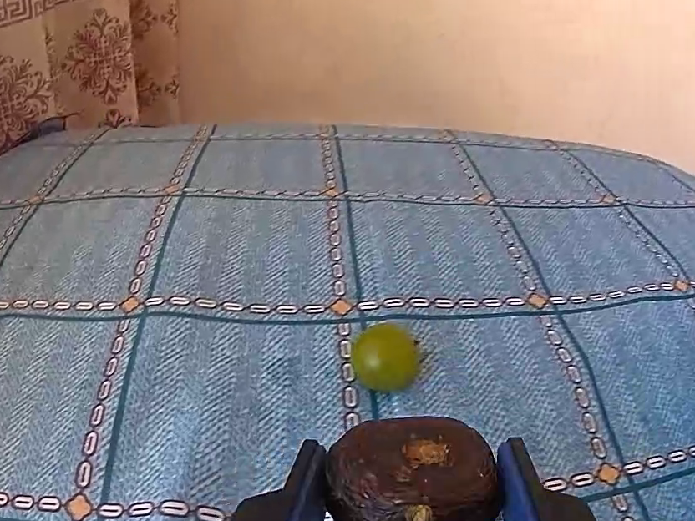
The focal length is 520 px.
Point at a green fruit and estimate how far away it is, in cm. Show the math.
Location: (383, 352)
Edges: (385, 322), (385, 391)
Size in pixels = 391 - 322 = 69 px
Actual size ≈ 3.4 cm
Distance = focal length · actual size / size in pixels = 520 · 3.4 / 69 = 25.6 cm
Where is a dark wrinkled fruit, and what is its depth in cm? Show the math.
Location: (415, 488)
Edges: (328, 491), (498, 484)
Size in pixels = √((498 - 328)² + (491 - 484)²) = 170 px
Actual size ≈ 3.7 cm
Distance = focal length · actual size / size in pixels = 520 · 3.7 / 170 = 11.3 cm
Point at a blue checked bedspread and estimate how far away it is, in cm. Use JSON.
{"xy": [104, 348], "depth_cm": 24.7}
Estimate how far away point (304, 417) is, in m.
0.244
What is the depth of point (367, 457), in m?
0.110
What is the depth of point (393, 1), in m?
0.932
